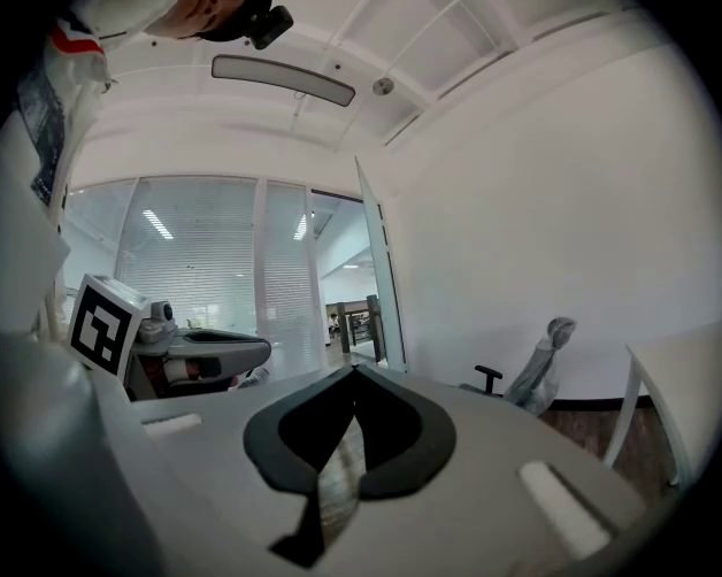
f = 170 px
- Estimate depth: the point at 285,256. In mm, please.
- 1252 mm.
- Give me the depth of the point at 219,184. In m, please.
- 0.997 m.
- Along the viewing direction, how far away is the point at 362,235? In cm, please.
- 173.0 cm.
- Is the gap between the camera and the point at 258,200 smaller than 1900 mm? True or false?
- True.
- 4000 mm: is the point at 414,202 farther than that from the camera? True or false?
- False.
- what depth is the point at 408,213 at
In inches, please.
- 73.6 in.
